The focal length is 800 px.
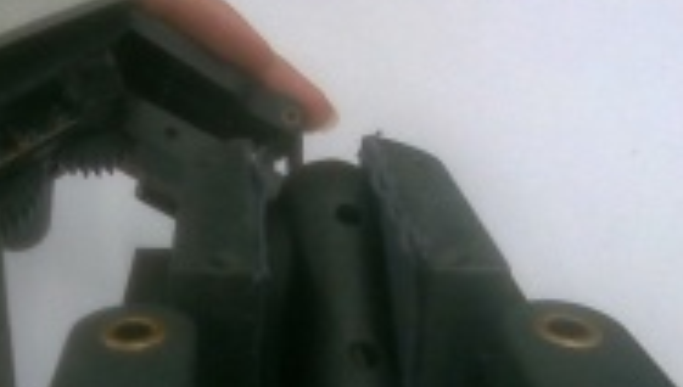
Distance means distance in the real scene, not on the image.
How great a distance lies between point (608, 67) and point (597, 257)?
118 mm

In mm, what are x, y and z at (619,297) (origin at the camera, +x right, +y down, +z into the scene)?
(102, 38, 315)

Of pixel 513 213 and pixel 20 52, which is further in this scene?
pixel 513 213

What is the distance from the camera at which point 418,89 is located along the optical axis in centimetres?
39.8

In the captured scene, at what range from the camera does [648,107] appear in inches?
15.04

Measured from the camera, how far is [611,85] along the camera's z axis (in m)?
0.393

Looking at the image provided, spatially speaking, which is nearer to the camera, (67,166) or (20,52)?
(20,52)

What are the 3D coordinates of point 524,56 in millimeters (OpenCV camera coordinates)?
(90, -69, 409)

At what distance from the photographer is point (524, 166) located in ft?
1.186

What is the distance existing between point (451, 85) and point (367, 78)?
0.135 ft

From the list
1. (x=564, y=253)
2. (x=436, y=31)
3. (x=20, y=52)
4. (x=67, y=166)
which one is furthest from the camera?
(x=436, y=31)

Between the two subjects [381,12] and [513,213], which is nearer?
[513,213]

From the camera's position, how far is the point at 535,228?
1.112ft

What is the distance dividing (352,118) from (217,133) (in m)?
0.188

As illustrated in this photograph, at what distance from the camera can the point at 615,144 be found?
36.8cm

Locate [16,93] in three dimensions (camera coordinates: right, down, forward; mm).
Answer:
(-74, -23, 173)

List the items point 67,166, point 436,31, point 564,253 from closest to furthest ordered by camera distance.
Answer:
point 67,166, point 564,253, point 436,31

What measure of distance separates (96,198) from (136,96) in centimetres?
17.5

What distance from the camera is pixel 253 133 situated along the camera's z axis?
0.203 m

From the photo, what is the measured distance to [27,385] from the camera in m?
0.297

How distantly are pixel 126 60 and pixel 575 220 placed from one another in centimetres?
21.2

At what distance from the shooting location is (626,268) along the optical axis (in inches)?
12.76

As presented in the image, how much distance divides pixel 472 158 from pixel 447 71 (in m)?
0.060
